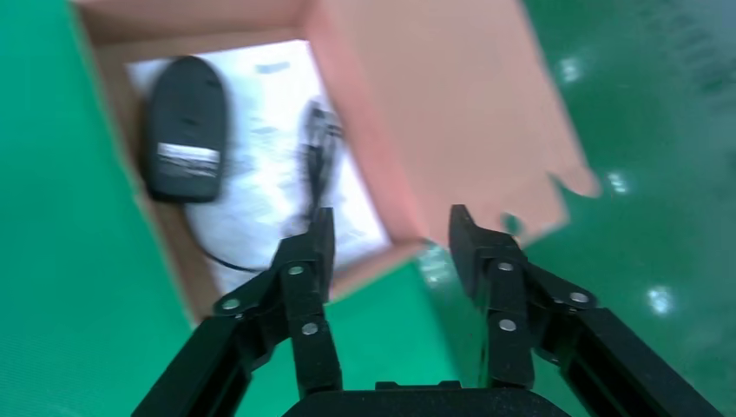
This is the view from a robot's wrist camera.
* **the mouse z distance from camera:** 284 millimeters
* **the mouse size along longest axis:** 118 millimeters
